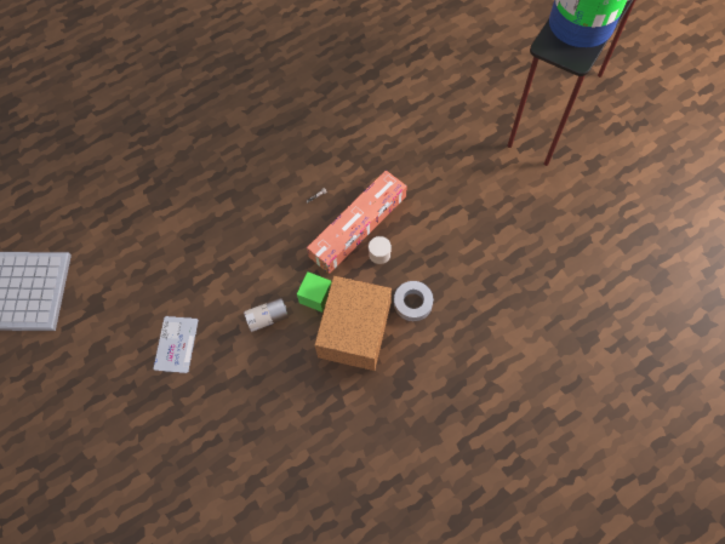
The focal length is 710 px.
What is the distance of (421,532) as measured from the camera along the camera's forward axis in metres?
0.978

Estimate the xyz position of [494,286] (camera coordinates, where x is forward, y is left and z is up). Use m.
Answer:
(1.112, -0.204, -0.022)

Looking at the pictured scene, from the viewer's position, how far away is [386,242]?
1.112m

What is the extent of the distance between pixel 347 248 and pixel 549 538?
49.9 cm

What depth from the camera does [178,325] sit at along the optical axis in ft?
3.600

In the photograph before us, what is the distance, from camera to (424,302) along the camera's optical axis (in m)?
1.084

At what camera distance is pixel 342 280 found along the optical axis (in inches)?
41.34

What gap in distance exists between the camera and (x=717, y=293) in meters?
1.099

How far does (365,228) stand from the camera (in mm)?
1119

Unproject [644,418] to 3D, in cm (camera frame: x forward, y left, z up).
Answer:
(103.0, -40.0, -20.8)

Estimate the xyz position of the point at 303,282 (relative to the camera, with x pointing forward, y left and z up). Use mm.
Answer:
(1078, 90, -16)

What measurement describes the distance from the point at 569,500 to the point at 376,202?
515mm

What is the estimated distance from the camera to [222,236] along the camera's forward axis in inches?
45.48

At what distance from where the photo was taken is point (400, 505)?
0.991 m
